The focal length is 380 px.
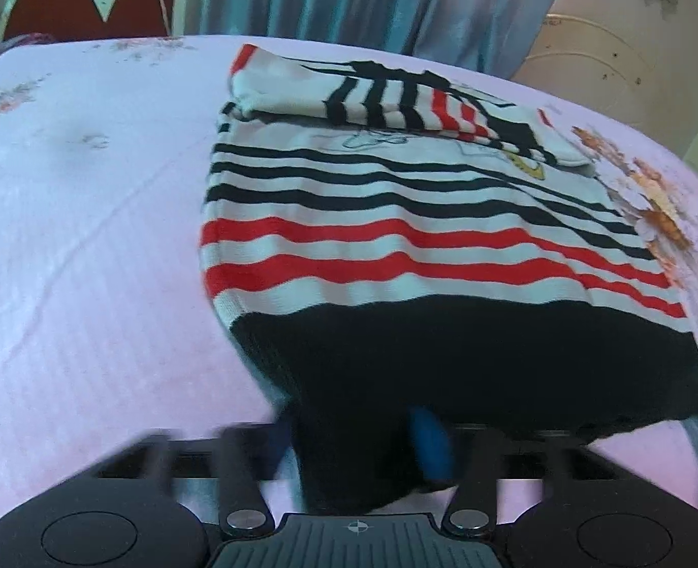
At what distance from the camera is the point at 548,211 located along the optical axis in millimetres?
305

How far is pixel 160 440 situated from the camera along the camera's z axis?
0.085 metres

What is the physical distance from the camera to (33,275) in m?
0.168

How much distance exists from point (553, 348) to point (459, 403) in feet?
0.249

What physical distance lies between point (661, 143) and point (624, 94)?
59.0 cm

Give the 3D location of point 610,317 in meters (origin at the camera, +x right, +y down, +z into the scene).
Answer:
(0.185, 0.019, 0.222)

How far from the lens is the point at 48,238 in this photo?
19.1 cm

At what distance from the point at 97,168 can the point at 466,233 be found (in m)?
0.283

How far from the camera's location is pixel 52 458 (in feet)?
0.355

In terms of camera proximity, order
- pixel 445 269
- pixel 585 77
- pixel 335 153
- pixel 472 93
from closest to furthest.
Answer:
1. pixel 445 269
2. pixel 335 153
3. pixel 472 93
4. pixel 585 77

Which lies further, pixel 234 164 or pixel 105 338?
pixel 234 164

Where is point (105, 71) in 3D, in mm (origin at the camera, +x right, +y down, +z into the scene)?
(-334, -303, 385)

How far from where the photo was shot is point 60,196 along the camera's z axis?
0.216 meters

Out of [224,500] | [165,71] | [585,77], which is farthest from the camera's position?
[585,77]

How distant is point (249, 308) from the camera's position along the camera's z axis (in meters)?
0.173

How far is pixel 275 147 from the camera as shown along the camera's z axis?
0.289 m

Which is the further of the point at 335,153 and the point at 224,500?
the point at 335,153

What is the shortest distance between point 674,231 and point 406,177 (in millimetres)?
454

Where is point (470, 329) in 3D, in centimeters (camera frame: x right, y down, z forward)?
(6.4, 2.3, 19.1)

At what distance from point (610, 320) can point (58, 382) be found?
32.9cm

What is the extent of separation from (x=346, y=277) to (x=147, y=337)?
0.106 metres

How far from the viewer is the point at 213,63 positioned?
432mm
